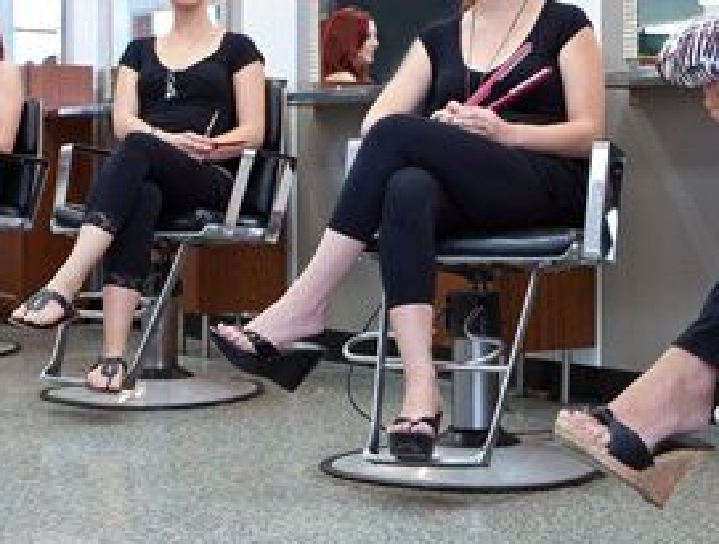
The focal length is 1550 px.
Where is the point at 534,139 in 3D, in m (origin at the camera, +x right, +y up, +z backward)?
(0.33, 0.25, -2.94)

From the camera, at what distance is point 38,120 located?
4.91 metres

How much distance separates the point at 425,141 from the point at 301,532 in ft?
2.43

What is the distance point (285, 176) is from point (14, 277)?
2.27m

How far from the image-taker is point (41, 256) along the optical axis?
5918mm

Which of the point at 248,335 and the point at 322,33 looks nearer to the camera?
the point at 248,335

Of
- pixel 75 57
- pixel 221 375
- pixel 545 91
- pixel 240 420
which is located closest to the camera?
pixel 545 91

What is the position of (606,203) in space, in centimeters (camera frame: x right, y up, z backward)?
(45, 13, -280)

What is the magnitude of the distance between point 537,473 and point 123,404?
1.31 metres

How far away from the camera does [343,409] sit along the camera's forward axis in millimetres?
3852

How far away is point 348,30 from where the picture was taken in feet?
15.8

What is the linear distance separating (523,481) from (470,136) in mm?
637

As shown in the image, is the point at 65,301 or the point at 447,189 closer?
the point at 447,189

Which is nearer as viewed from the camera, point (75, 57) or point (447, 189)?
point (447, 189)

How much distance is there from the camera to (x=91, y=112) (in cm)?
545

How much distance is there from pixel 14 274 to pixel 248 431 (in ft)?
8.70

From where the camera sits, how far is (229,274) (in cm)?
494

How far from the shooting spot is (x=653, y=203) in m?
3.81

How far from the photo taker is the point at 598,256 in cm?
276

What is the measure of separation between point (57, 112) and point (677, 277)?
108 inches

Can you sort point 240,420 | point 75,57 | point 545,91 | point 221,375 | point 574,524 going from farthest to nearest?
point 75,57 > point 221,375 > point 240,420 > point 545,91 > point 574,524

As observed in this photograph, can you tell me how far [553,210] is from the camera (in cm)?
290

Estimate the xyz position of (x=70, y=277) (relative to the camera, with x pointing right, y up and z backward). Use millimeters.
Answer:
(-671, -11, -3626)
